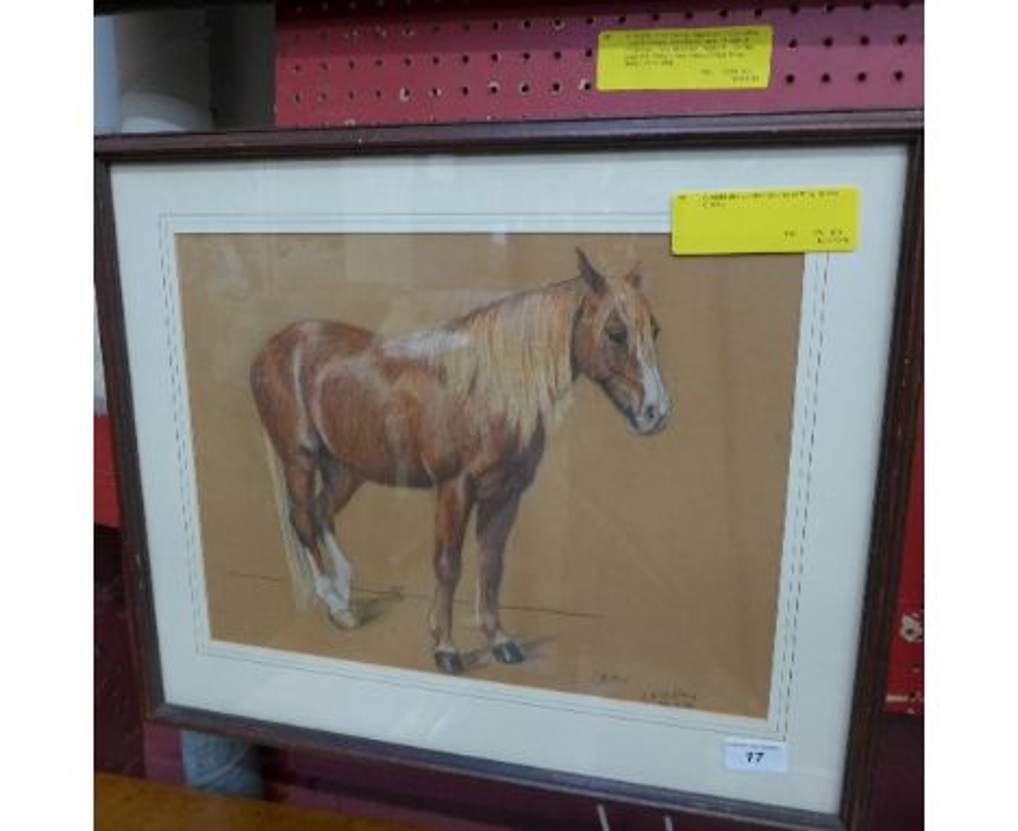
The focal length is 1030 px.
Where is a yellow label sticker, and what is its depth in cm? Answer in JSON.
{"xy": [766, 220], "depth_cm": 57.3}
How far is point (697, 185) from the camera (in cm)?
57.7
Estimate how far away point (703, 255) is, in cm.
58.6
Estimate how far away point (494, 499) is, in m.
0.643
